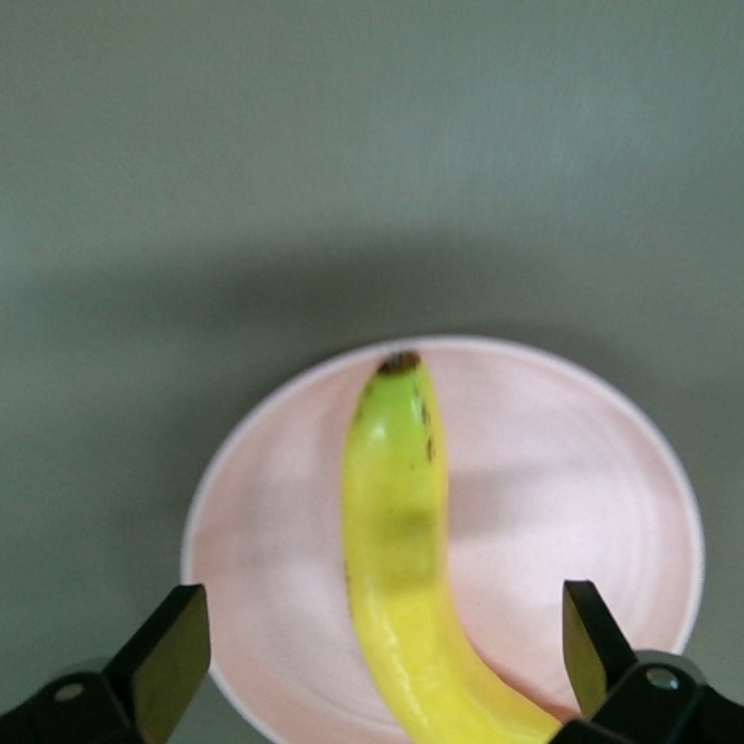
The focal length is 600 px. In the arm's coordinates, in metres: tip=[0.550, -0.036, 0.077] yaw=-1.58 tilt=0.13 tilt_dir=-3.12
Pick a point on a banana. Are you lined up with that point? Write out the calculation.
Banana: pixel (447, 698)
Spot straight below the gripper: (390, 530)
Error right in the image ≈ 0.019 m
Error up in the image ≈ -0.074 m
Image right, in the arm's axes = (cos(yaw), sin(yaw)) = (cos(-1.58), sin(-1.58)) = (-0.009, -1.000)
Image up, in the arm's axes = (-sin(yaw), cos(yaw)) = (1.000, -0.009)
Move = error right · image right + error up · image up = 0.019 · (-0.009, -1.000) + (-0.074) · (1.000, -0.009) = (-0.074, -0.018) m
Goal = tip + move = (0.550, -0.036) + (-0.074, -0.018) = (0.476, -0.054) m
Length of the move = √((-0.074)² + (-0.018)²) = 0.076 m
Lined up (within 0.02 m)? 0.076 ≥ 0.02, so no
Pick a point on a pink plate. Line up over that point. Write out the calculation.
Pink plate: pixel (568, 487)
Spot straight below the gripper: (390, 530)
Error right in the image ≈ 0.068 m
Error up in the image ≈ -0.004 m
Image right, in the arm's axes = (cos(yaw), sin(yaw)) = (cos(-1.58), sin(-1.58)) = (-0.009, -1.000)
Image up, in the arm's axes = (-sin(yaw), cos(yaw)) = (1.000, -0.009)
Move = error right · image right + error up · image up = 0.068 · (-0.009, -1.000) + (-0.004) · (1.000, -0.009) = (-0.005, -0.068) m
Goal = tip + move = (0.550, -0.036) + (-0.005, -0.068) = (0.545, -0.104) m
Length of the move = √((-0.005)² + (-0.068)²) = 0.068 m
Already lined up (within 0.02 m)? 0.068 ≥ 0.02, so no
